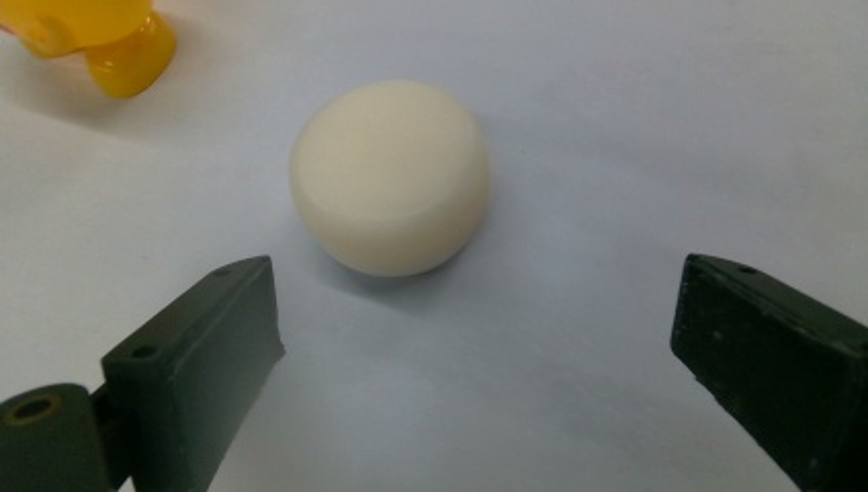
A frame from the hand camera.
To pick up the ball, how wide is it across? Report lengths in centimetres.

A gripper closing on the ball needs an opening of about 6.5 centimeters.

